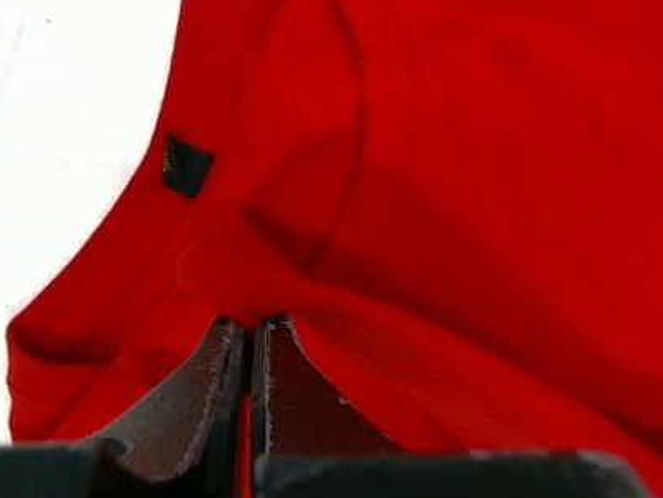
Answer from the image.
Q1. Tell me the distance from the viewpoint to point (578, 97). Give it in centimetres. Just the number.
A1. 21.8

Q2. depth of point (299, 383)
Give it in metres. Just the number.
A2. 0.097

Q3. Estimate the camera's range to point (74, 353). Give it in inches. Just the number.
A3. 9.0

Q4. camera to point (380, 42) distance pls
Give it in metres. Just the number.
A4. 0.205

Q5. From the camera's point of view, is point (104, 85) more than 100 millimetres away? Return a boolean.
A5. True

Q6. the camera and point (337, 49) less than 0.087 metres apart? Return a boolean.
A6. False

